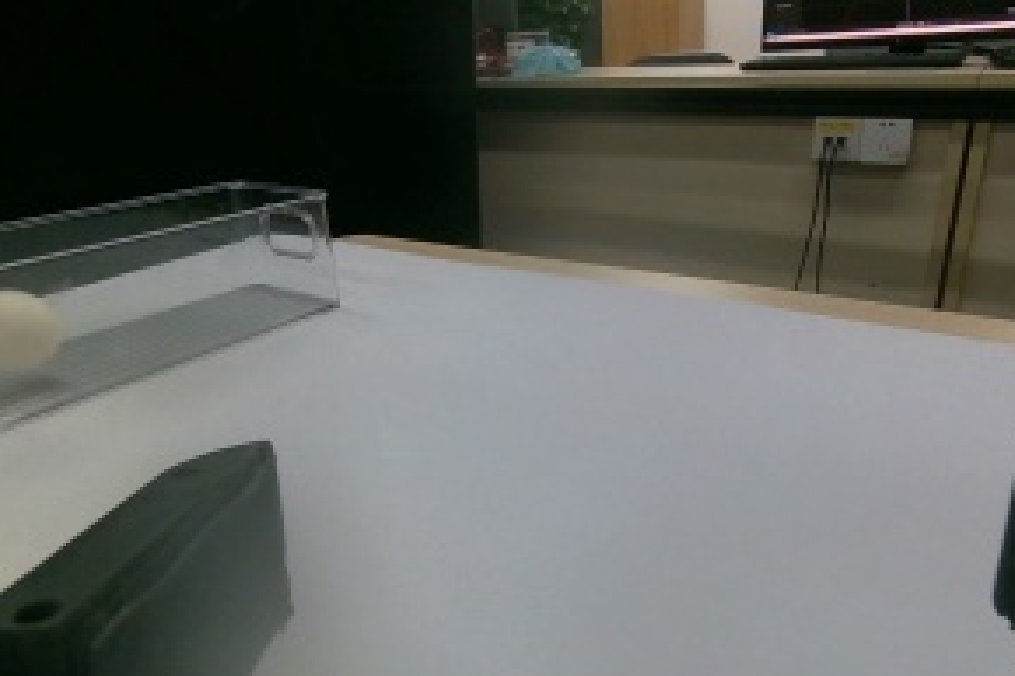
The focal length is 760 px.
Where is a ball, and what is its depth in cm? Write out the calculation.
Position in the image: (8, 327)
Edges: (12, 288), (12, 373)
Size in the image = 373 - 288 = 85 px
Physical size ≈ 3.9 cm
Depth = focal length · physical size / size in the image = 760 · 3.9 / 85 = 34.9 cm
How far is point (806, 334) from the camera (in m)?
0.410
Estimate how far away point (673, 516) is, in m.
0.268
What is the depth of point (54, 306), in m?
0.358
